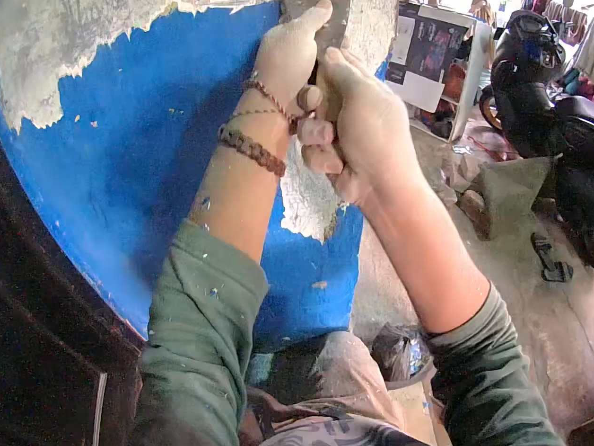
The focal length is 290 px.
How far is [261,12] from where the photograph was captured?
0.248 metres

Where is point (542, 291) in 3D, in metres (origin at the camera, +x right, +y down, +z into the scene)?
(1.059, 0.289, 0.907)

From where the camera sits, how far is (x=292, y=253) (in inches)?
20.18

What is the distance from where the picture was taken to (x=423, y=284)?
211 mm

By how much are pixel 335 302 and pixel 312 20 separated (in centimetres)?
57.3

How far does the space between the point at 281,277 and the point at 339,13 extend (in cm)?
46.1

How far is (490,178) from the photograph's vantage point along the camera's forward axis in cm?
118.6

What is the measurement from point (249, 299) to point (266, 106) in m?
0.147

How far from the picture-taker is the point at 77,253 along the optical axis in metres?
0.495

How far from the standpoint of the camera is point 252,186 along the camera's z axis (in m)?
0.212

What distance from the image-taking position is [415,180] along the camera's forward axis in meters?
0.170

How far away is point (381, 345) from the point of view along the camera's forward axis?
2.319 feet

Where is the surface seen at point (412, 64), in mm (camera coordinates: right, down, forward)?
(728, -1054, 1596)

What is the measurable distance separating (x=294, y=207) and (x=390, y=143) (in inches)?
11.33

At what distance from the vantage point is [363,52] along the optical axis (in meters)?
0.281

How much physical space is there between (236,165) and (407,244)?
0.437ft

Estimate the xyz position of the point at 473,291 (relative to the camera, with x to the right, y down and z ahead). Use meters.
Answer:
(0.146, 0.056, 0.207)

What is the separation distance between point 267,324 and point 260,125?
0.608 metres
